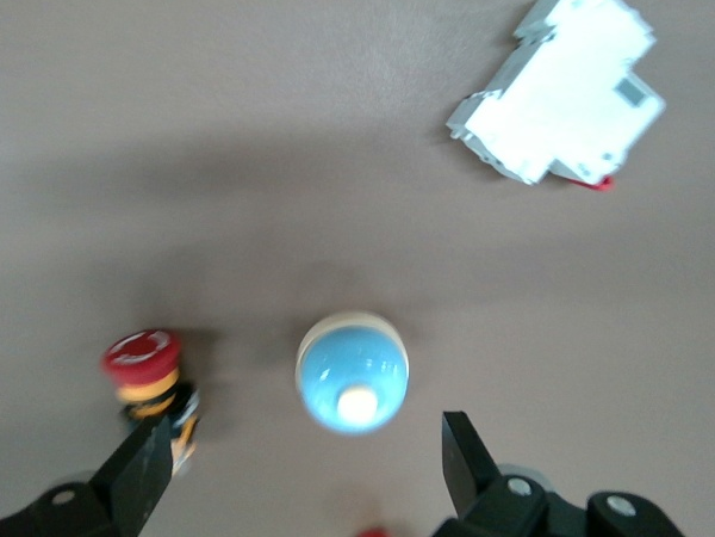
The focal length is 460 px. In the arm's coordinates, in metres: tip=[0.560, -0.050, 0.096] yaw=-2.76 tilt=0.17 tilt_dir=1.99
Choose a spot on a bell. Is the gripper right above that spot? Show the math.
Bell: pixel (353, 371)
Spot straight below the gripper: (314, 309)
Error right in the picture ≈ 0.020 m
Error up in the picture ≈ -0.018 m
Picture right, in the arm's axes = (cos(yaw), sin(yaw)) = (cos(-2.76), sin(-2.76)) = (-0.928, -0.372)
Picture up, in the arm's axes = (-sin(yaw), cos(yaw)) = (0.372, -0.928)
Move = error right × picture right + error up × picture up = 0.020 × (-0.928, -0.372) + (-0.018) × (0.372, -0.928) = (-0.025, 0.009) m
Target = tip + move = (0.560, -0.050) + (-0.025, 0.009) = (0.535, -0.041) m
Length of the move = √((-0.025)² + 0.009²) = 0.027 m
Lined up (within 0.02 m)? 0.027 ≥ 0.02, so no
